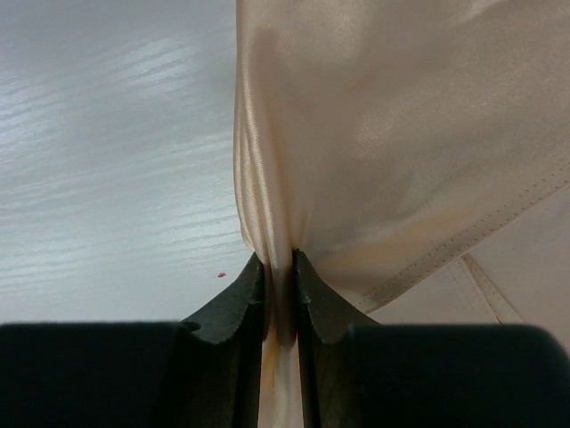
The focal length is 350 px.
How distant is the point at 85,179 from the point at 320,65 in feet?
0.364

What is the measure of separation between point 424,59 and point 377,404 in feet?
0.403

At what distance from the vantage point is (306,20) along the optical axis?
4.78 inches

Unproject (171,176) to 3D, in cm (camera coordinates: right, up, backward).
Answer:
(-4.8, 1.6, -14.8)

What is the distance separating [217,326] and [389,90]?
0.328 ft

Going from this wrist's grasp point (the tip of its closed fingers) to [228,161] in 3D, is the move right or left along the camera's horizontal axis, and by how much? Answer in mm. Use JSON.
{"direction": "left", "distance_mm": 20}

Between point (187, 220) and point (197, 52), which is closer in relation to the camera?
point (197, 52)

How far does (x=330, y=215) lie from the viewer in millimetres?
139

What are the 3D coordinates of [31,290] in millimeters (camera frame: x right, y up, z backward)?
(-127, -38, -173)

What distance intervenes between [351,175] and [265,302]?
5.8cm

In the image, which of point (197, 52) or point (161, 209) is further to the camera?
point (161, 209)

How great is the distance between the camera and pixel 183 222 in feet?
0.503

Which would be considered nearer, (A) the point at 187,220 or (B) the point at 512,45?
(B) the point at 512,45

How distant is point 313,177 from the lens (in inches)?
5.30

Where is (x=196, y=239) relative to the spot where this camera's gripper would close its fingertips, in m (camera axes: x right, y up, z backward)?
(-0.037, 0.010, -0.006)

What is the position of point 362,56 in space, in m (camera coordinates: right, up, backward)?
(0.028, 0.055, -0.121)

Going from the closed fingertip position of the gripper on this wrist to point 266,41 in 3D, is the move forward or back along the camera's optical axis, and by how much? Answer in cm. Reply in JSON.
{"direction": "back", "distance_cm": 2.4}

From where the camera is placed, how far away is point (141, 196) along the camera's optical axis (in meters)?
0.152

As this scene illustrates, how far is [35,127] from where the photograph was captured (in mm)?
149

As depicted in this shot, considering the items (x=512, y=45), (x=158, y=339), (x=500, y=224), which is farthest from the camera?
(x=500, y=224)

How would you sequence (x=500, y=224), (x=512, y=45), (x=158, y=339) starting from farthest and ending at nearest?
(x=500, y=224) → (x=512, y=45) → (x=158, y=339)

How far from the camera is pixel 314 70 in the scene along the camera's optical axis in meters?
0.125

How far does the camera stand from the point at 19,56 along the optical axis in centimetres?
14.1

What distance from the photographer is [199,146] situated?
143 millimetres

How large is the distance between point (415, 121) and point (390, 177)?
0.022 metres

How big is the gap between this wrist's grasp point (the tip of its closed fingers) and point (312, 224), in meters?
0.024

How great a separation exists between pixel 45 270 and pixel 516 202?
0.710 feet
